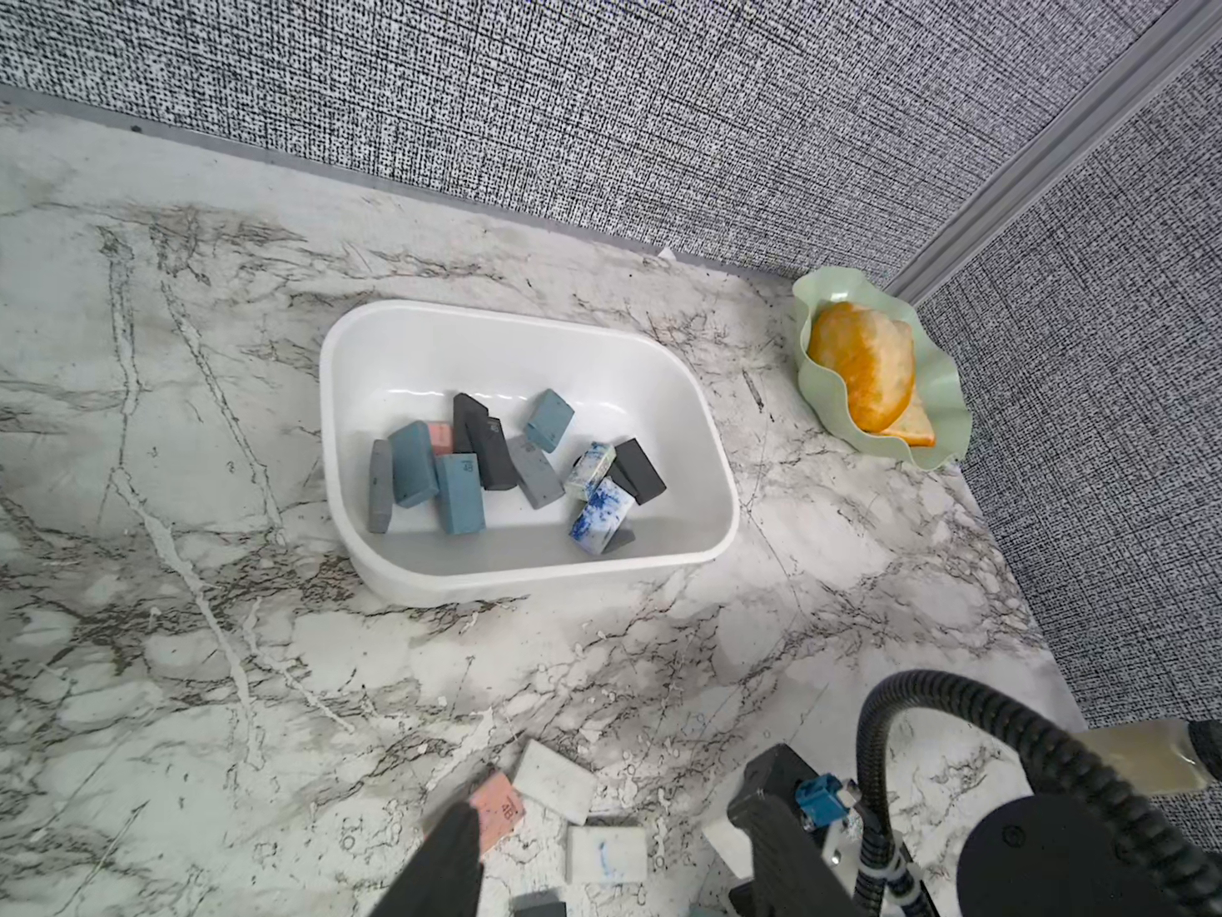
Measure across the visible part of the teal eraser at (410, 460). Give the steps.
Actual size ~ 4.5 cm
Opposite edges: (405, 426), (418, 503)
Size in the image = sqrt((418 - 405)**2 + (503 - 426)**2) = 78 px
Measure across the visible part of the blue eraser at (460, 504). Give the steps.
Actual size ~ 4.4 cm
Opposite edges: (457, 453), (463, 533)
Size in the image = sqrt((463 - 457)**2 + (533 - 453)**2) = 80 px
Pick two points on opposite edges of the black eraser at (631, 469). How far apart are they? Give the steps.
Actual size ~ 4.4 cm
Opposite edges: (616, 446), (650, 499)
Size in the image = sqrt((650 - 616)**2 + (499 - 446)**2) = 63 px
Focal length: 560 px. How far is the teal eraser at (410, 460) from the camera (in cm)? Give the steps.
Depth = focal length * actual size / size in the image = 560 * 4.5 / 78 = 32.3 cm
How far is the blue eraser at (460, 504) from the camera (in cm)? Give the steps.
Depth = focal length * actual size / size in the image = 560 * 4.4 / 80 = 30.8 cm
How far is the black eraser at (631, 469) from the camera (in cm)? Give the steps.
Depth = focal length * actual size / size in the image = 560 * 4.4 / 63 = 39.1 cm
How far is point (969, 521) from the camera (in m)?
0.593
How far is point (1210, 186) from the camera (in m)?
0.519
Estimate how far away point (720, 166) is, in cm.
53.8
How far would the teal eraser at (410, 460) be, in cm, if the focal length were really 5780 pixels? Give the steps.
Depth = focal length * actual size / size in the image = 5780 * 4.5 / 78 = 333.5 cm
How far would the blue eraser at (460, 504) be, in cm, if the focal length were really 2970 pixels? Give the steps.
Depth = focal length * actual size / size in the image = 2970 * 4.4 / 80 = 163.4 cm
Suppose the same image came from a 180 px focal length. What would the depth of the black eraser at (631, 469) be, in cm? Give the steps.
Depth = focal length * actual size / size in the image = 180 * 4.4 / 63 = 12.6 cm
